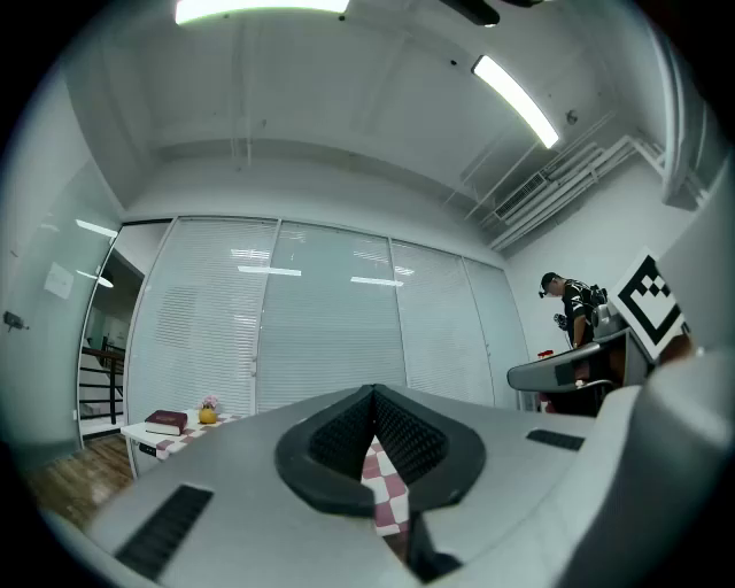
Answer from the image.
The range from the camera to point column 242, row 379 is 88.4 cm.
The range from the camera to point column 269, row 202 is 140.3 cm.
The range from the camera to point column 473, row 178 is 193.4 cm.
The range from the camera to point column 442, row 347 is 146.6 cm.
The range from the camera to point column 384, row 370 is 122.8 cm.
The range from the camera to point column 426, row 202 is 229.5 cm.
